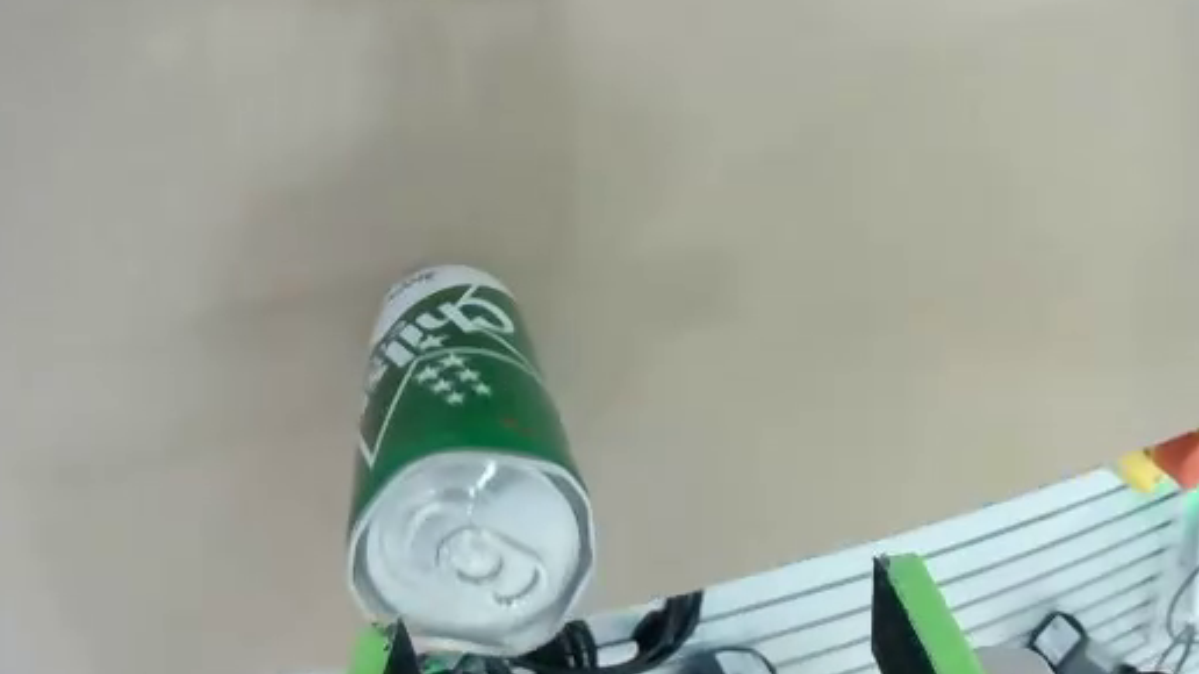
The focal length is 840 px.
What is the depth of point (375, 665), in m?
0.118
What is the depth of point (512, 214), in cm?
26.6
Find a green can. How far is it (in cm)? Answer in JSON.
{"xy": [468, 531], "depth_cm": 16.1}
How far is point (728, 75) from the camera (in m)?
0.269
